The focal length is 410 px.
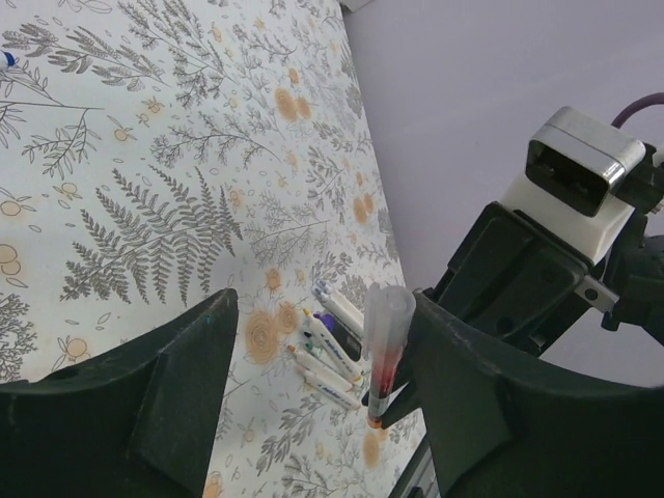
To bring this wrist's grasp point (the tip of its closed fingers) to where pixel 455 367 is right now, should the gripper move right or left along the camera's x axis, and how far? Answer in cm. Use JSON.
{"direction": "right", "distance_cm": 3.2}

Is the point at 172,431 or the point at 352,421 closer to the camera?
the point at 172,431

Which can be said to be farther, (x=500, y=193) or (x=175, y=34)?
(x=500, y=193)

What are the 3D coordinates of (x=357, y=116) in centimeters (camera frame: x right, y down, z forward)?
(5.3, -21.4, 64.1)

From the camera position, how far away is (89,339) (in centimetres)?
22.5

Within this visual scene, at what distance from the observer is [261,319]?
0.351 metres

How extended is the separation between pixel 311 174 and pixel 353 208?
0.099 metres

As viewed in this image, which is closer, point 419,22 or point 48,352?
point 48,352

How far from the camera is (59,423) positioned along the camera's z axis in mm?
51

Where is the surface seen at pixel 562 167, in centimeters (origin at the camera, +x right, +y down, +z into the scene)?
(11.2, -4.0, 19.0)

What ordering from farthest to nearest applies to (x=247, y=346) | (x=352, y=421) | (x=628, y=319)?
(x=352, y=421)
(x=247, y=346)
(x=628, y=319)

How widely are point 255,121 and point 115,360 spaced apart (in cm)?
35.6

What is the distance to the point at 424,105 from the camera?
675 millimetres

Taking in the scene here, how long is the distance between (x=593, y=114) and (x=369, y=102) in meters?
0.344

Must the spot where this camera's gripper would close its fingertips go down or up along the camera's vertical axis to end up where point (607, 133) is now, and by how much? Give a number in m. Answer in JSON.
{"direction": "up", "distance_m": 0.071}

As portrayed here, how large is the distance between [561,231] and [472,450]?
16.1 centimetres

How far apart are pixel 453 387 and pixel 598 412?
0.050 metres

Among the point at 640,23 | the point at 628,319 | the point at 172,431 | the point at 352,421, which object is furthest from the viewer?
the point at 640,23

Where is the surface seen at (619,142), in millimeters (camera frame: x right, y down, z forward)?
(129, -48, 175)

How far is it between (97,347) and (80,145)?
120 millimetres

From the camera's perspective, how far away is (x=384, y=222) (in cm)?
64.6

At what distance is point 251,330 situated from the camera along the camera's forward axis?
337mm

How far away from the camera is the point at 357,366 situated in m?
0.435

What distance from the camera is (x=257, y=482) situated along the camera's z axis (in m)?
0.307

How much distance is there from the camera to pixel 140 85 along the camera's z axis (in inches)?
11.46

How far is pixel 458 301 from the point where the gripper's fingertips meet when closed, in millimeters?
105

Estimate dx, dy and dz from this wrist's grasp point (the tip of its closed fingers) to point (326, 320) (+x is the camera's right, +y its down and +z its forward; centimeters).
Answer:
(0.4, 5.0, 26.5)
